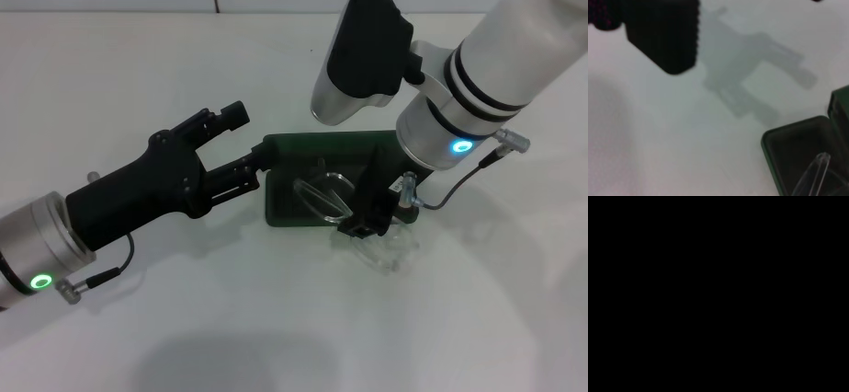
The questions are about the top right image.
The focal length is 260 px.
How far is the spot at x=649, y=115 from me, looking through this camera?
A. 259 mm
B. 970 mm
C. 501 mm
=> A.
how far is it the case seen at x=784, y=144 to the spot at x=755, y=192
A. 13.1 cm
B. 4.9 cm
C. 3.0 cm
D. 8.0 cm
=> B.
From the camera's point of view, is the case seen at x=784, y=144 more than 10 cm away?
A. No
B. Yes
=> B.
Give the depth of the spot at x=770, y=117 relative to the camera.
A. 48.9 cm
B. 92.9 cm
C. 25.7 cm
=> C.
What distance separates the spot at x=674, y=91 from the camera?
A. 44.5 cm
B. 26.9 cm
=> B.
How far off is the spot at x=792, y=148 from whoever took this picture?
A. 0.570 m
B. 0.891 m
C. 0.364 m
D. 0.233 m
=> D.
